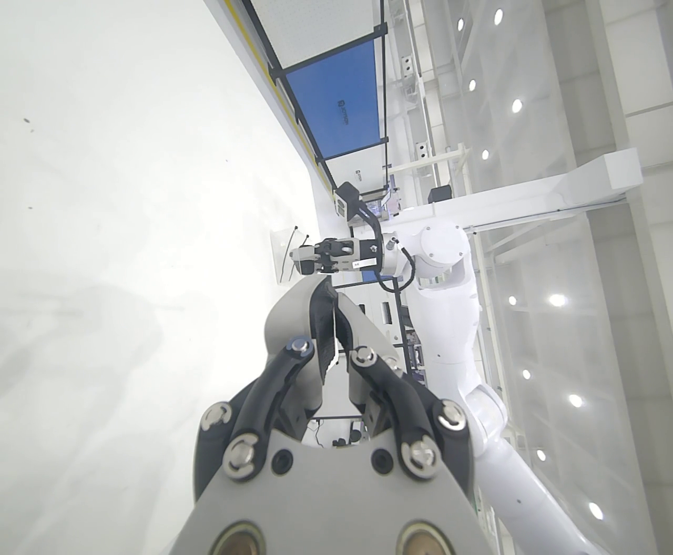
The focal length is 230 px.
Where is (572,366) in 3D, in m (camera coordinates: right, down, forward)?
(2.987, 1.057, 2.843)

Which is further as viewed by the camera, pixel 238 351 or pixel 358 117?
pixel 358 117

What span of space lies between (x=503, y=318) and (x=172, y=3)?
4906mm

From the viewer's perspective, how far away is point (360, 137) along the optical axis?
2.212 metres

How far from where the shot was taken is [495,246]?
3.794 m

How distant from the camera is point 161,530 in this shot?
0.173 meters

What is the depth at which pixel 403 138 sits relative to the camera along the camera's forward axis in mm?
3974

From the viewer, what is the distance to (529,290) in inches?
131.78

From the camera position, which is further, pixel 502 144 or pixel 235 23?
pixel 502 144

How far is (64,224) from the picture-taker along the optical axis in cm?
14.0

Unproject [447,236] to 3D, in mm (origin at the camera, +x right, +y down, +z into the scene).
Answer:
(180, -63, 349)

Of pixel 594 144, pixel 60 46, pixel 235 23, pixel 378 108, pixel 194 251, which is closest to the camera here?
pixel 60 46

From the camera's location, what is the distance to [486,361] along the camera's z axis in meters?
4.235

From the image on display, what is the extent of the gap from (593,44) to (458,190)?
77.24 inches

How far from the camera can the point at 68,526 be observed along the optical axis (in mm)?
124

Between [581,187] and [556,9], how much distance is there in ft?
6.360

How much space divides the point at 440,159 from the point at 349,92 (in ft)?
9.327

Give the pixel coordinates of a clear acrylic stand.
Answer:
[277,252]
